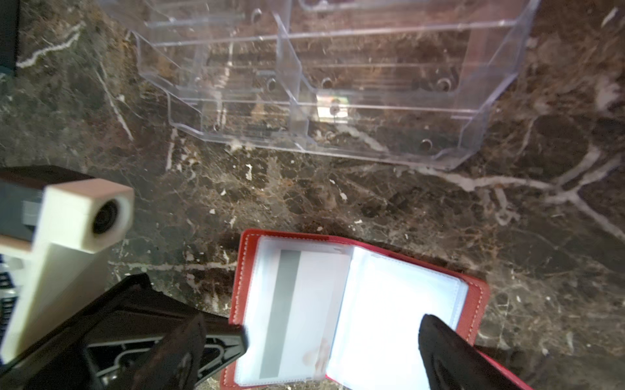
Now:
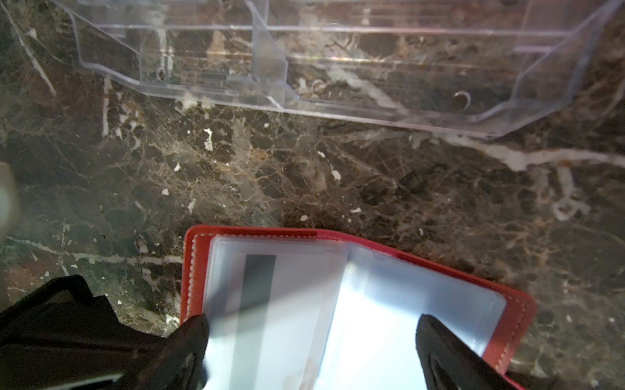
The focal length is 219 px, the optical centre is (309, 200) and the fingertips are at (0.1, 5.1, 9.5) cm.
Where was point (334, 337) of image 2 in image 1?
[344, 320]
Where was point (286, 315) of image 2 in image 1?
[306, 301]
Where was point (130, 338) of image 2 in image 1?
[195, 315]
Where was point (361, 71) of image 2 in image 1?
[358, 126]
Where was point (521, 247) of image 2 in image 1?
[478, 245]
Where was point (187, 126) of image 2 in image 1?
[233, 163]
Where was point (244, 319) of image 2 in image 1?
[276, 302]
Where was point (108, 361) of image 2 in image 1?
[181, 326]
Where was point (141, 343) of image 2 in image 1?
[206, 318]
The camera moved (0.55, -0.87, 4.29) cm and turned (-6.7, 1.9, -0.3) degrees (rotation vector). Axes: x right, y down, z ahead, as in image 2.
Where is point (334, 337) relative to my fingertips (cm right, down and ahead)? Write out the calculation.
Match in image 1: (344, 320)
Lens distortion: small
Corrected for the turn = (344, 320) rotated by (6.7, -1.9, 0.3) degrees = (334, 288)
Disparity in y = 288 - 337 = -49 px
Pixels from centre = 288 - 200 = 88 px
Depth = (focal length * move down - pixels from centre * move ahead) / disparity = (219 * (-0.87) - 88 * 4.29) / (-49) = (-190.53 - 377.52) / (-49) = -568.05 / (-49) = 11.6 cm
Right of the camera: about 1.3 cm
Down from the camera: about 6.8 cm
Offset = (right, down, depth) - fingertips = (1.3, 6.8, 11.6) - (0.1, 5.1, 9.5) = (1.2, 1.7, 2.1) cm
Between the fingers? no
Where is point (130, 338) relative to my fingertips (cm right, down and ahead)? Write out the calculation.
Match in image 1: (195, 315)
Lens distortion: small
Corrected for the turn = (195, 315) rotated by (6.7, -1.9, 0.3) degrees = (191, 285)
Disparity in x = 191 - 130 = 61 px
Pixels from centre = 191 - 309 = -118 px
Depth = (focal length * move right - pixels from centre * move ahead) / disparity = (219 * 0.55 - (-118) * 4.29) / 61 = (120.45 - (-506.22)) / 61 = 626.67 / 61 = 10.3 cm
Right of the camera: about -8.5 cm
Down from the camera: about 6.1 cm
Offset = (right, down, depth) - fingertips = (-8.5, 6.1, 10.3) - (0.1, 5.1, 9.5) = (-8.6, 1.0, 0.8) cm
Between the fingers? no
